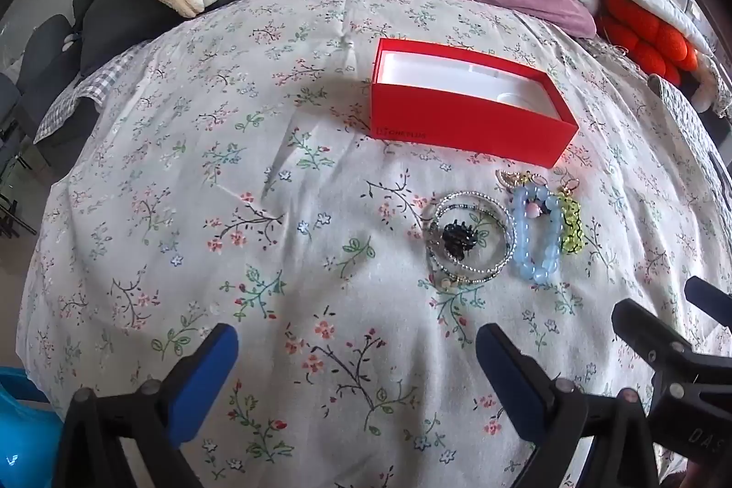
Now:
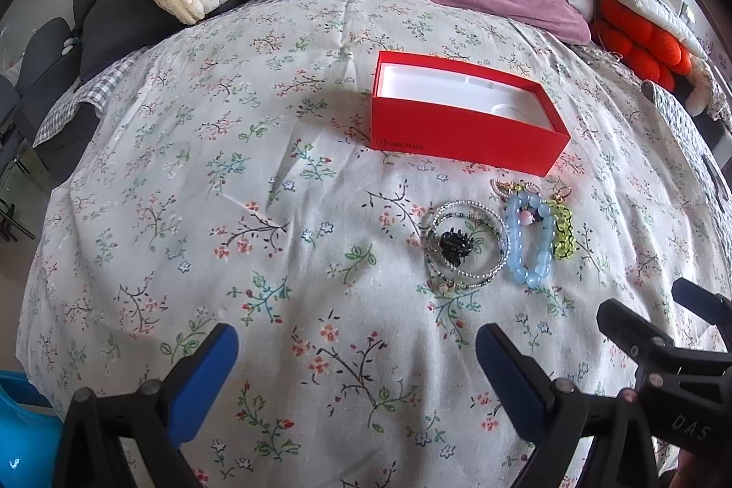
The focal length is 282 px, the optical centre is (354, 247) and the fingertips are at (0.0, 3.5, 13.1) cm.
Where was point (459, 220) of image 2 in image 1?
[463, 211]
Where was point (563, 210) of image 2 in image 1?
[571, 203]
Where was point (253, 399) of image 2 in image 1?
[245, 399]
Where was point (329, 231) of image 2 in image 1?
[326, 223]
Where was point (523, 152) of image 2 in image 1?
[529, 142]
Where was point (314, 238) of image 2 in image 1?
[310, 229]
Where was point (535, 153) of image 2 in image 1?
[542, 143]
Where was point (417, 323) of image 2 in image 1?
[418, 320]
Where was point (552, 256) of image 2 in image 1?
[559, 251]
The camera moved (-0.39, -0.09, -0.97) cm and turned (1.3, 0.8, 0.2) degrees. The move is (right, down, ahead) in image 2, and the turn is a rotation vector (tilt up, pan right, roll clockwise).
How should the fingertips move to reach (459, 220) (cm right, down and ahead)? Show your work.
Match in image 1: (463, 211)
Lens distortion: small
Corrected for the turn = (463, 211) rotated by (-1.3, -0.8, -0.2) degrees = (458, 217)
Shift in y = 217 - 220 = -3 px, too small to triangulate
Depth by eye ≈ 20.4 cm
Right of the camera ≈ 8.0 cm
Down from the camera ≈ -2.1 cm
From the fingertips = (right, down, depth) - fingertips = (8.0, -2.1, 20.4) - (0.0, 3.5, 13.1) = (8.0, -5.6, 7.3) cm
If I closed now, would that point be between the fingertips? no
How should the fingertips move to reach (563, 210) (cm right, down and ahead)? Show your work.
Match in image 1: (571, 203)
Lens distortion: too large to triangulate
Depth by eye ≈ 19.7 cm
Right of the camera ≈ 18.3 cm
Down from the camera ≈ -3.2 cm
From the fingertips = (right, down, depth) - fingertips = (18.3, -3.2, 19.7) - (0.0, 3.5, 13.1) = (18.3, -6.7, 6.6) cm
If I closed now, would that point be between the fingertips? no
